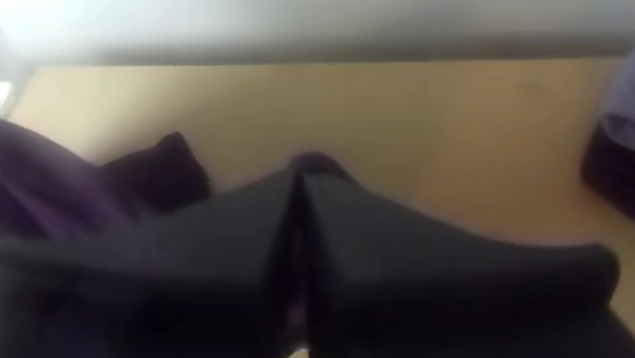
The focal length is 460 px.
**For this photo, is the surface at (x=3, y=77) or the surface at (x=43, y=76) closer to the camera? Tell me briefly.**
The surface at (x=43, y=76) is closer.

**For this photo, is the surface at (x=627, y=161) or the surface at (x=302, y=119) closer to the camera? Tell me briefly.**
The surface at (x=627, y=161) is closer.

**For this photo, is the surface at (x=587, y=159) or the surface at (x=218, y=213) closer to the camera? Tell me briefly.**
The surface at (x=218, y=213) is closer.

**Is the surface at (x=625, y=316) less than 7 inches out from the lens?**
no

